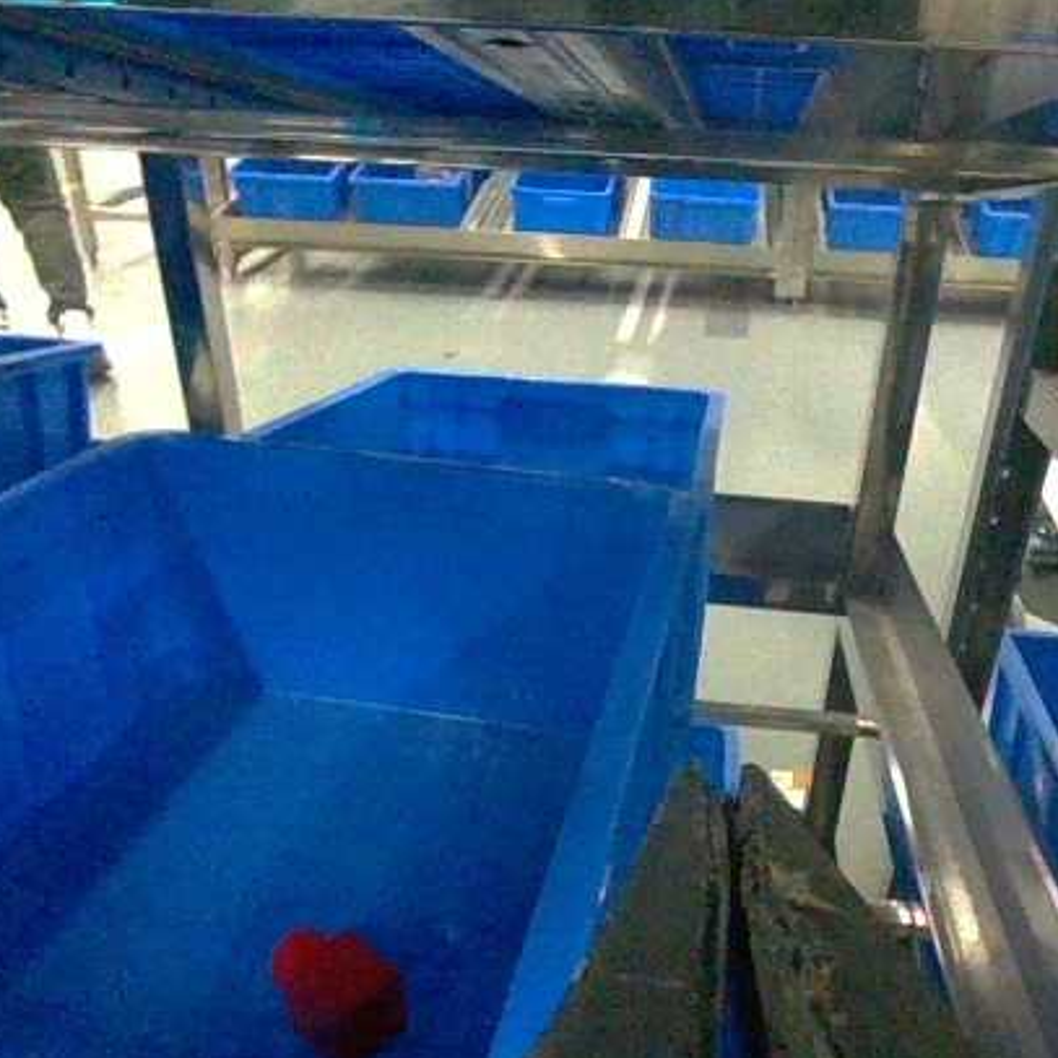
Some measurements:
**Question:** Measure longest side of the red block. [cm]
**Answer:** ~5.8 centimeters

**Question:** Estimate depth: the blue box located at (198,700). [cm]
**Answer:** ~63.2 centimeters

